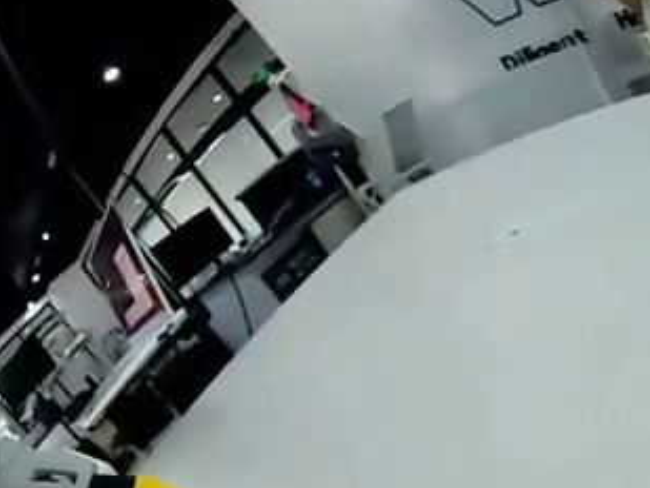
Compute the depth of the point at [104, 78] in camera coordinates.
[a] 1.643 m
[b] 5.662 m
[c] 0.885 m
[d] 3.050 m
[d]
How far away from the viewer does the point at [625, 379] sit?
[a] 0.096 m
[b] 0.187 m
[b]
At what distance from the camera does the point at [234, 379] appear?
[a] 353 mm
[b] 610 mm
[b]
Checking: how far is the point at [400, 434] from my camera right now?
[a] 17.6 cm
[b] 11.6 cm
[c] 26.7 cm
[c]
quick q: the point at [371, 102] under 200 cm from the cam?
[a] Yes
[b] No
[b]
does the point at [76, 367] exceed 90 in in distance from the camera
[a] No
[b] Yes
[b]
